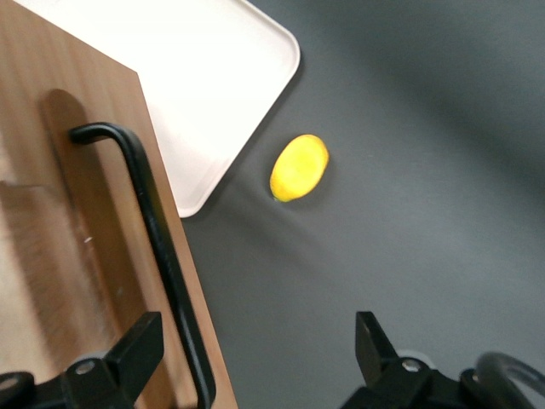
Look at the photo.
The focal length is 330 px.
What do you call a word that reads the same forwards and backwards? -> A palindrome
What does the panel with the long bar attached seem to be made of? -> Light brown wood
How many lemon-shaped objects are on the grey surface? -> There is one lemon-shaped object.
What's the camera depth reading for the point at <387, 103>? -> 39.6 centimeters
What's the range from the camera to the handle at <150, 221>? -> 16.9 centimeters
Checking: how far is the point at <408, 60> from the point at <387, 103>? -> 5.5 centimeters
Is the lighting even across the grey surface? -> No, there are soft shadows
